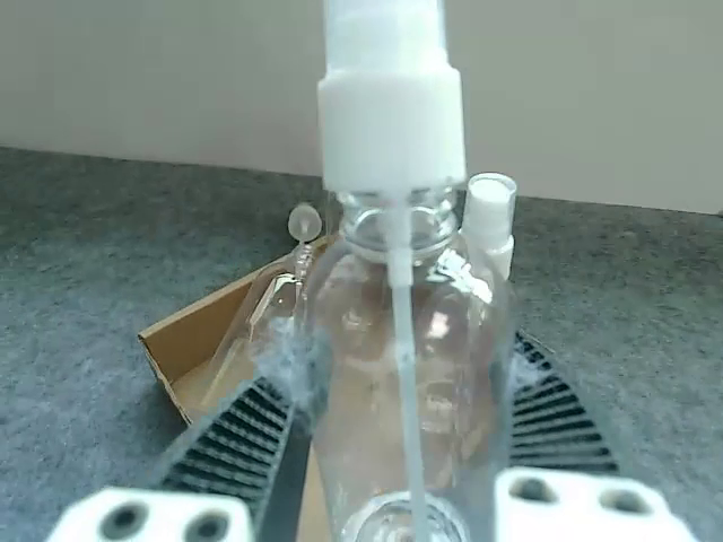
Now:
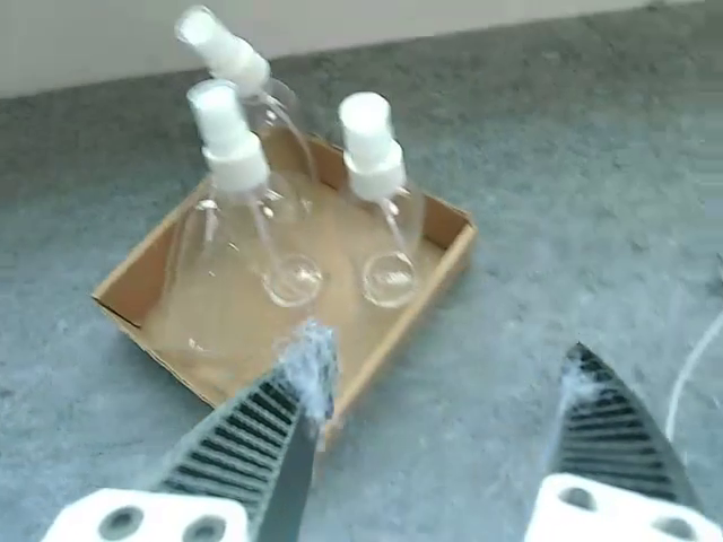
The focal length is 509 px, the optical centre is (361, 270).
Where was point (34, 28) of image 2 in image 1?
[166, 103]
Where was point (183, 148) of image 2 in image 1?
[263, 234]
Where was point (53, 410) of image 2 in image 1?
[43, 454]
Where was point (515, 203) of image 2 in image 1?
[591, 361]
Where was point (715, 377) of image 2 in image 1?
out of view
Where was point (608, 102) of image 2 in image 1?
[688, 289]
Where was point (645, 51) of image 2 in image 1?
out of view
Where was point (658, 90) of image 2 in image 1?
out of view
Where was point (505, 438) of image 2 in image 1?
out of view
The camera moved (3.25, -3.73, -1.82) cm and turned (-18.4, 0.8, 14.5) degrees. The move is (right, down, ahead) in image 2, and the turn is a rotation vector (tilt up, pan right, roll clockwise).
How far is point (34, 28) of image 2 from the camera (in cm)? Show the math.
Match in image 1: (166, 103)
Lens distortion: small
With the camera's turn undone = (166, 103) rotated by (18.4, -0.8, -14.5) degrees = (61, -37)
Shift in y = -37 − 28 = -65 px
Pixels from centre = -37 − 270 = -307 px
Depth = (focal length × move down − pixels from centre × move ahead) / shift = (509 × (-3.73) − (-307) × (-1.82)) / (-65) = (-1898.57 − 558.74) / (-65) = -2457.31 / (-65) = 37.8 cm
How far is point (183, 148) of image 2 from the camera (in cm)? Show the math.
Match in image 1: (263, 234)
Lens distortion: small
With the camera's turn undone = (263, 234) rotated by (18.4, -0.8, -14.5) degrees = (220, 91)
Shift in y = 91 − 148 = -57 px
Pixels from centre = 91 − 270 = -179 px
Depth = (focal length × move down − pixels from centre × move ahead) / shift = (509 × (-3.73) − (-179) × (-1.82)) / (-57) = (-1898.57 − 325.78) / (-57) = -2224.35 / (-57) = 39.0 cm
